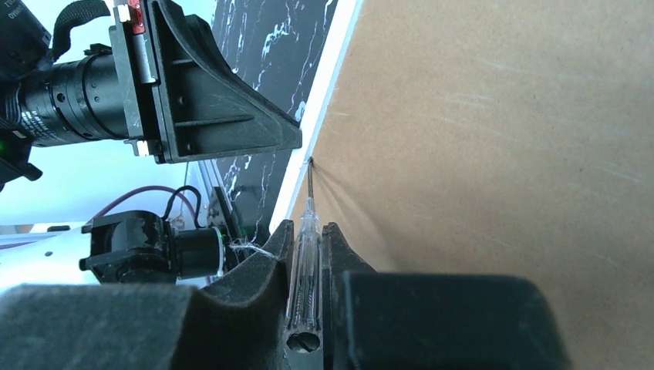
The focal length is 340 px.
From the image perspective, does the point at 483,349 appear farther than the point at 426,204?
No

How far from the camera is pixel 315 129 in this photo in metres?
0.211

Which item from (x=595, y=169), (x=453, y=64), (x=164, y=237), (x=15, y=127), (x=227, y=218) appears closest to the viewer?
(x=595, y=169)

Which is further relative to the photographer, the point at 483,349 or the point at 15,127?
the point at 15,127

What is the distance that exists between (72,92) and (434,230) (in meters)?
0.236

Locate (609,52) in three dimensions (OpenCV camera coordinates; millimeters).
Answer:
(74, -36, 87)

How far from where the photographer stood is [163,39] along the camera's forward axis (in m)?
0.200

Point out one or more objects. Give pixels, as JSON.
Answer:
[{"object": "clear-handled screwdriver", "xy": [305, 263]}]

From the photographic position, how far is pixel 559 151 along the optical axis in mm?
97

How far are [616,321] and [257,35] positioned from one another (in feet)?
1.206

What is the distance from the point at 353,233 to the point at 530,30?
0.118 meters

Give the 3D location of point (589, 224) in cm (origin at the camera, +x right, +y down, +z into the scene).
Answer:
(7.2, 1.0, 9.0)

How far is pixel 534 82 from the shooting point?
102 mm

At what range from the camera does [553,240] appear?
0.098 m

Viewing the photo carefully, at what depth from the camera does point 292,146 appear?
21.9 cm

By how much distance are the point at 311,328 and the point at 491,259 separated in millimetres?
66

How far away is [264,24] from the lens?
34.0cm

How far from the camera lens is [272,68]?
0.323 metres
